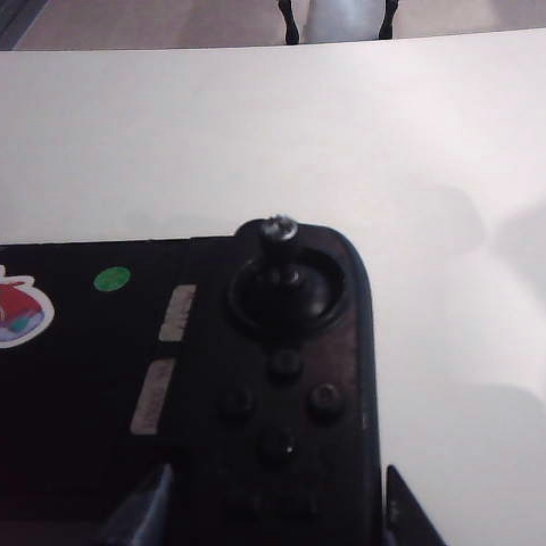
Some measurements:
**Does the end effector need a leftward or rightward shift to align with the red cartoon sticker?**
Left

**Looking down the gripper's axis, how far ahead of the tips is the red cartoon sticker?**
Approx. 55 mm

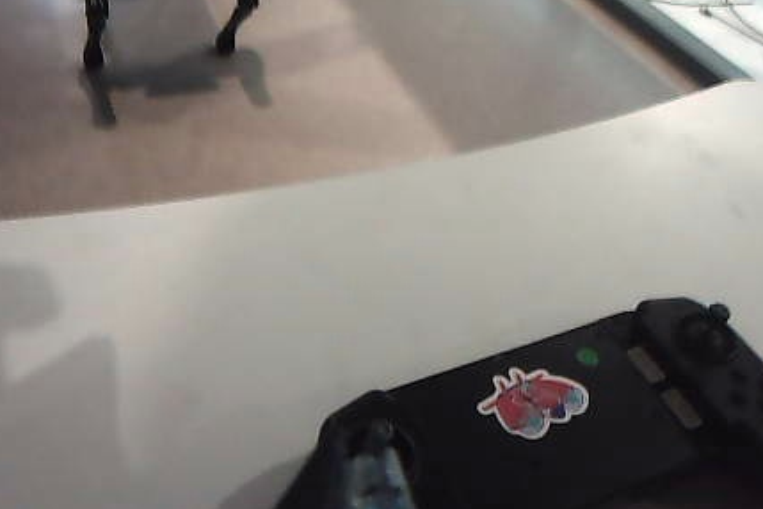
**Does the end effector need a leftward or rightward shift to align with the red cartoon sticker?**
Right

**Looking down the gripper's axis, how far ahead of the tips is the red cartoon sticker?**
Approx. 200 mm

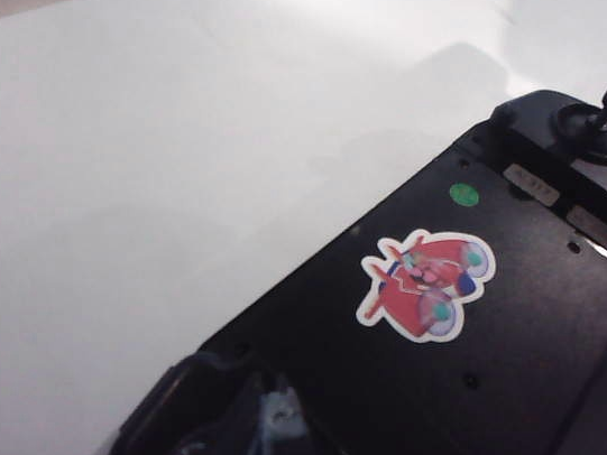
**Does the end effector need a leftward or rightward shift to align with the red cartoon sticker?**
Right

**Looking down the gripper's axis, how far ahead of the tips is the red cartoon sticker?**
Approx. 56 mm

